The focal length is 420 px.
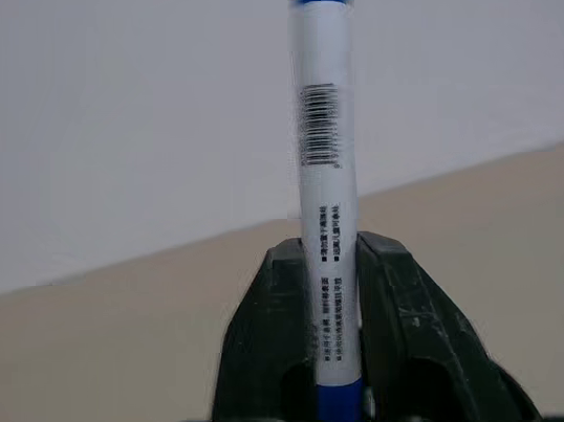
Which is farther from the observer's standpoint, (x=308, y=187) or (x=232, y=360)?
(x=308, y=187)

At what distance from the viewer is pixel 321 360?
9.2cm

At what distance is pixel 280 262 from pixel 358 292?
2.4cm

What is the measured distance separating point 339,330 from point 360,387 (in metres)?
0.014

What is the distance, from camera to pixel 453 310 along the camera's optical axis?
0.067 meters

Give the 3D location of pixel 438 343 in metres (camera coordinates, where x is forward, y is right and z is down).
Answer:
(0.062, 0.024, 0.020)

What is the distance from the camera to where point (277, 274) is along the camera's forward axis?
76mm

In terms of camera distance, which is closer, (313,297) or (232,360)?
(232,360)

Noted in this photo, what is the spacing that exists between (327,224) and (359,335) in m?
0.027

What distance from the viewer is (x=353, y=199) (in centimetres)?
9.3

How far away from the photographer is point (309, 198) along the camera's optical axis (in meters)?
0.093

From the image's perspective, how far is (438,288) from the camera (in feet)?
0.235

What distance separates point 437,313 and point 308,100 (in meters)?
0.051

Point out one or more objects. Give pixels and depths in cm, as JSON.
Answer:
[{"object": "marker", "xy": [325, 214], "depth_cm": 9.2}]

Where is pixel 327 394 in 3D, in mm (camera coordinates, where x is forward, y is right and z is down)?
(92, 10, 41)

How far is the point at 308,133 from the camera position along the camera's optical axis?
9.2cm

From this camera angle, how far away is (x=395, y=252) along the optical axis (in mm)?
78
